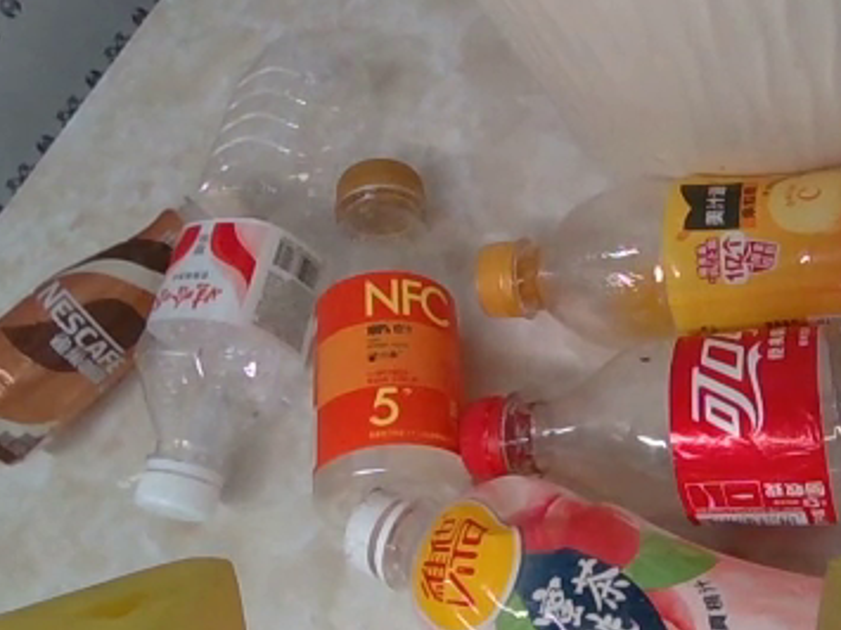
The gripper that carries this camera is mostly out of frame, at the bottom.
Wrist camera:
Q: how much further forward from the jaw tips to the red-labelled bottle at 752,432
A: 156 millimeters
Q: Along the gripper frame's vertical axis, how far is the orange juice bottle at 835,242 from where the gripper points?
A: down 54 millimeters
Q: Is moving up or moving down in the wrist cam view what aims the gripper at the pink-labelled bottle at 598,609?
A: down
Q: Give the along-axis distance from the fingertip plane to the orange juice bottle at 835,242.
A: 200 millimeters
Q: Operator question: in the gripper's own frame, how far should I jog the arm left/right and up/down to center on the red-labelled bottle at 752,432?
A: right 67 millimeters and down 95 millimeters
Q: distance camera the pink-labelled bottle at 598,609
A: 261 millimeters
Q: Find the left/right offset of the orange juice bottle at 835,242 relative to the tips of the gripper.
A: right 99 millimeters
